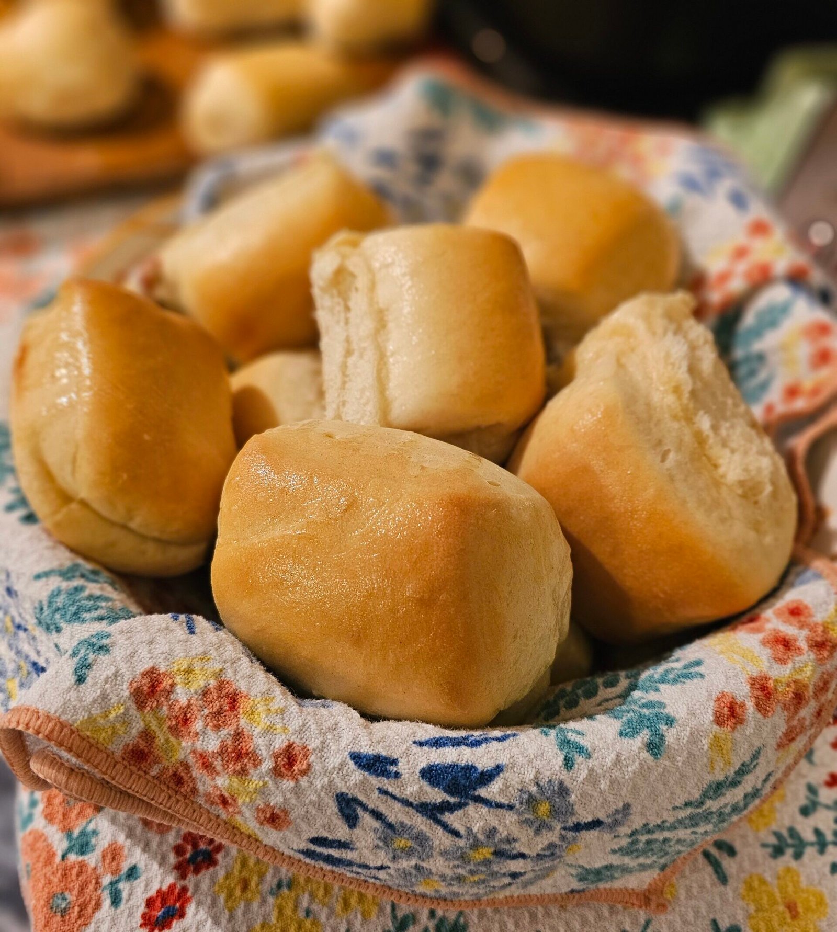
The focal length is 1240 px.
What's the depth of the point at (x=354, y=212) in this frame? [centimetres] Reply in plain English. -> The photo places the point at (x=354, y=212) at a depth of 33 cm.
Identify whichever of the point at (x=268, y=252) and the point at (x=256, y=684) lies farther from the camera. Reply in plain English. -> Depth comparison of the point at (x=268, y=252) and the point at (x=256, y=684): the farther is the point at (x=268, y=252).
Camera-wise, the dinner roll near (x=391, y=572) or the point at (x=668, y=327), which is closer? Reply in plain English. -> Comparing the dinner roll near (x=391, y=572) with the point at (x=668, y=327), the nearer to the camera is the dinner roll near (x=391, y=572).
